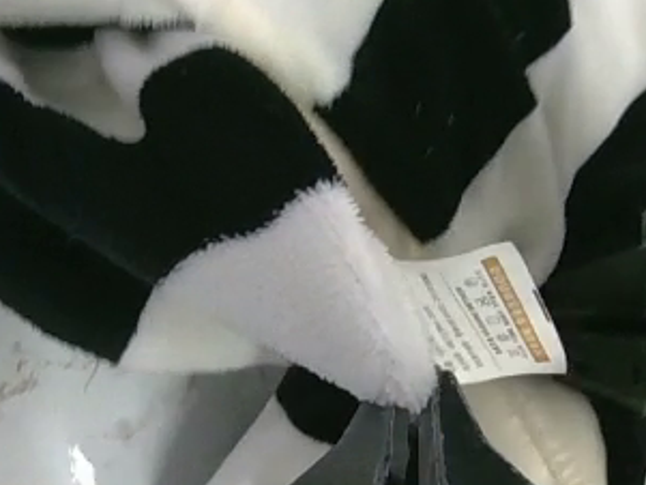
What's the z-distance of the spot at (410, 224) from the camera?
28 centimeters
I want the one farther from the camera, the spot at (157, 267) or the spot at (157, 443).
the spot at (157, 443)
Say the depth of the spot at (35, 432).
30 centimeters
In this picture, how far from the camera is the spot at (443, 80)?
28 centimeters
